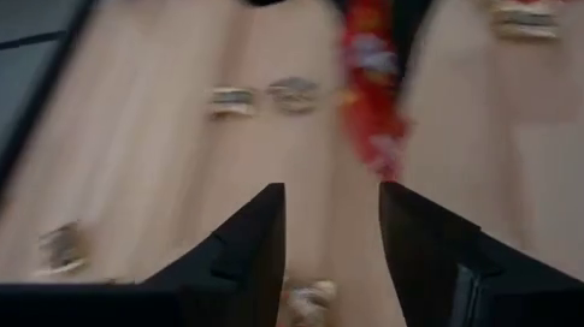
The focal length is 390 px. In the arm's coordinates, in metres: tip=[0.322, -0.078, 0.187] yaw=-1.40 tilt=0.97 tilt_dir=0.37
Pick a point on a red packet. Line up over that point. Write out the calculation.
Red packet: pixel (376, 125)
Spot straight below the gripper: (387, 313)
Offset right in the image: about 0.016 m (measured parallel to the ground, though from here the point appears left of the landing spot)
Offset up in the image: about 0.039 m
Image right, in the arm's axes = (cos(yaw), sin(yaw)) = (cos(-1.40), sin(-1.40)) = (0.170, -0.985)
Image up, in the arm's axes = (-sin(yaw), cos(yaw)) = (0.985, 0.170)
Move = offset right * image right + offset up * image up = 0.016 * (0.170, -0.985) + 0.039 * (0.985, 0.170) = (0.041, -0.009) m
Goal = tip + move = (0.322, -0.078) + (0.041, -0.009) = (0.363, -0.087) m
Length of the move = sqrt(0.041^2 + (-0.009)^2) = 0.042 m
Already lined up (within 0.02 m)? 0.042 >= 0.02, so no
